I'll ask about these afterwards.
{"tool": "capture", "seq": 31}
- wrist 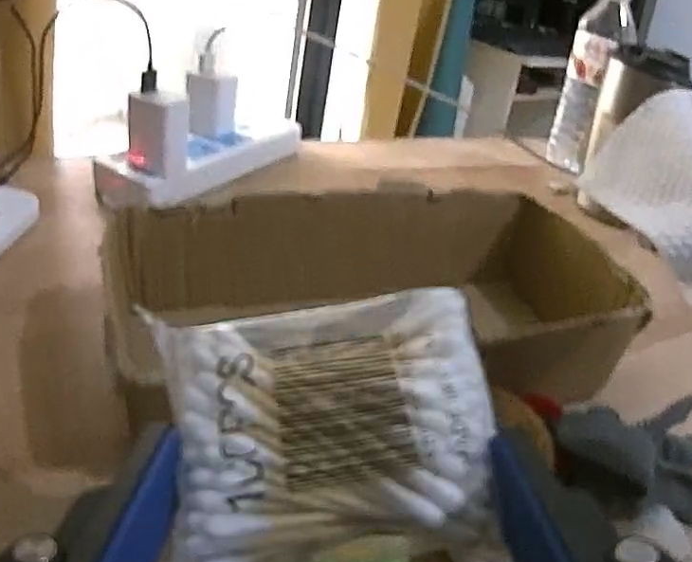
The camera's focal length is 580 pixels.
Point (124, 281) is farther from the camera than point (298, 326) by 15.2 cm.
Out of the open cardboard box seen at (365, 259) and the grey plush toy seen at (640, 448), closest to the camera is the grey plush toy.
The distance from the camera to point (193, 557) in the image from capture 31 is 10.5 cm.
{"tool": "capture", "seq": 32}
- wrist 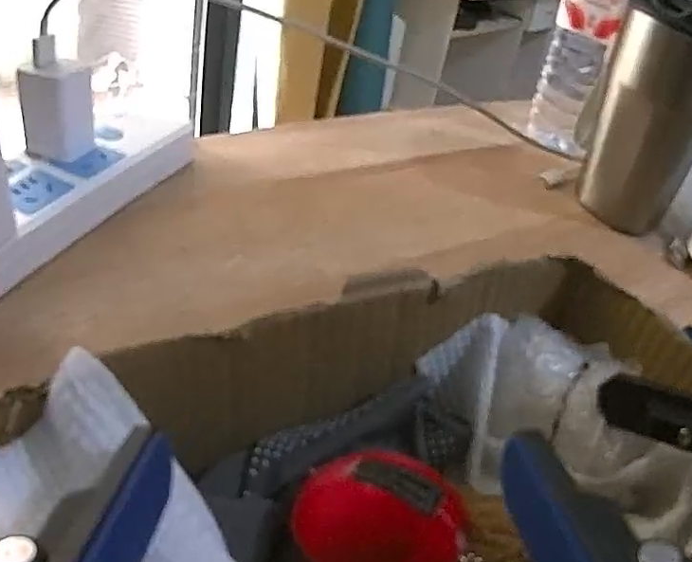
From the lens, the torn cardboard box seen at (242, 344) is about 16.3 cm away.
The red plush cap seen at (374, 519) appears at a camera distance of 13.4 cm.
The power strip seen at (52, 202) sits 26.5 cm from the camera.
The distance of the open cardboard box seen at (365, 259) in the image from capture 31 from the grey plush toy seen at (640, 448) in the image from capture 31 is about 18.9 cm.
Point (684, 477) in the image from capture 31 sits 24.1 cm from the camera.
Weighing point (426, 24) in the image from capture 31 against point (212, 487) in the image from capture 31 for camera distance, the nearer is point (212, 487) in the image from capture 31.
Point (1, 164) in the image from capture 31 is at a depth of 41.5 cm.
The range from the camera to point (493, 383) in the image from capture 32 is 20.4 cm.
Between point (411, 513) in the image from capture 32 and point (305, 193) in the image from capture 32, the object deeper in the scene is point (305, 193) in the image from capture 32.
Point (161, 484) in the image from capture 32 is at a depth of 10.6 cm.
